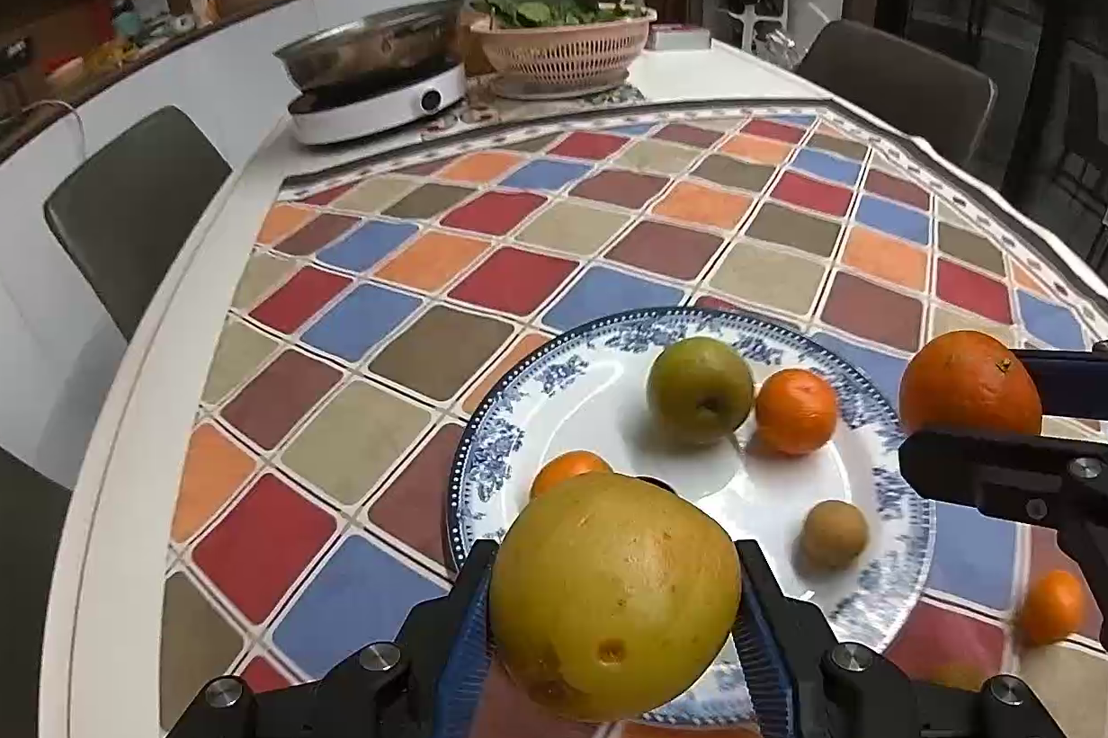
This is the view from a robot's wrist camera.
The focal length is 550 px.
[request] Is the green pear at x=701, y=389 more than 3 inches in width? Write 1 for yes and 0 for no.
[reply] 0
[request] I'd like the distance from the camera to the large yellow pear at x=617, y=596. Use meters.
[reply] 0.08
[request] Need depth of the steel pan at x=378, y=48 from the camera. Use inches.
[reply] 19
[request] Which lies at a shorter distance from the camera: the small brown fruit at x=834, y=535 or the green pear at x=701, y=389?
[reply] small brown fruit
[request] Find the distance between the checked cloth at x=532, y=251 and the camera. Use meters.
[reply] 0.38
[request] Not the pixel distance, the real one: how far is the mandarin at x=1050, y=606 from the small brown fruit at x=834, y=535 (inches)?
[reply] 4
